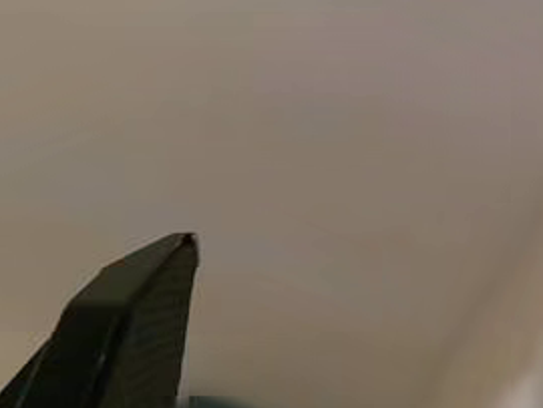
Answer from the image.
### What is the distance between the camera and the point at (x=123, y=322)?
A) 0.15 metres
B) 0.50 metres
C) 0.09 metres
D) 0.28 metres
C

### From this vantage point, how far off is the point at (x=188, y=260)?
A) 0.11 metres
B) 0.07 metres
A

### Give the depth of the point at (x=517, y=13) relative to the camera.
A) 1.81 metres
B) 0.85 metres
B

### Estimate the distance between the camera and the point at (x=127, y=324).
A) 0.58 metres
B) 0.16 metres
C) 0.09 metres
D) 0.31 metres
C

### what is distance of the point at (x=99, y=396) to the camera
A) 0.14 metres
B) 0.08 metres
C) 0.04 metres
B

